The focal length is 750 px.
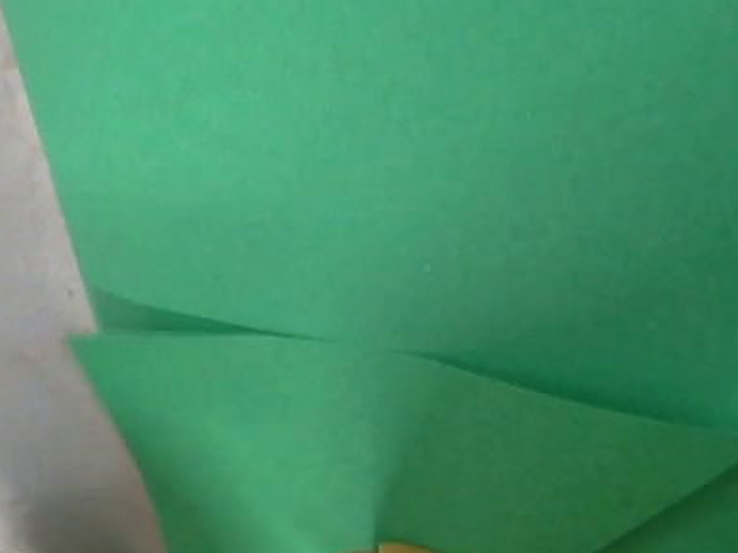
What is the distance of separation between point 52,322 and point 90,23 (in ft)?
0.186

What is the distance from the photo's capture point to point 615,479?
0.067 metres

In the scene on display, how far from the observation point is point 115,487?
0.136 m

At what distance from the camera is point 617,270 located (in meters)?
0.061

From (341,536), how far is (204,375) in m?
0.029

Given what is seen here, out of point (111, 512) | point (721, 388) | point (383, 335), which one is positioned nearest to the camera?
point (721, 388)

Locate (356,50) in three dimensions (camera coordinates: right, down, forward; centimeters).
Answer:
(-0.1, -2.1, 7.2)

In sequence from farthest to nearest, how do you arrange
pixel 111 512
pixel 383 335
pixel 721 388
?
pixel 111 512
pixel 383 335
pixel 721 388

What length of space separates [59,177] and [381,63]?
6.5cm

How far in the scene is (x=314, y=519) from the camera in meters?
0.099

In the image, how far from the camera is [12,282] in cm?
13.8

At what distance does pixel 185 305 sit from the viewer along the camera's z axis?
10.4 cm

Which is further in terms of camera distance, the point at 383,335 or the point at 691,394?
the point at 383,335

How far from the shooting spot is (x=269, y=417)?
9.8 cm

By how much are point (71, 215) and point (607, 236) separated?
85mm

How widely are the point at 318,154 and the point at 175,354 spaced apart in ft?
0.142

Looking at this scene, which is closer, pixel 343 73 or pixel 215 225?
pixel 343 73

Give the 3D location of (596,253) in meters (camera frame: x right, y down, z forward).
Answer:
(0.019, -0.002, 0.062)

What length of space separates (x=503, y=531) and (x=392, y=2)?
5.4cm

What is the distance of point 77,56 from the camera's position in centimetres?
10.1

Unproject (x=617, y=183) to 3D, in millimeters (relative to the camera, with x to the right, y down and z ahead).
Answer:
(20, -7, 59)

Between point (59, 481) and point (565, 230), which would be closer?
point (565, 230)

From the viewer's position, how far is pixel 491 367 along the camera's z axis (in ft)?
0.239
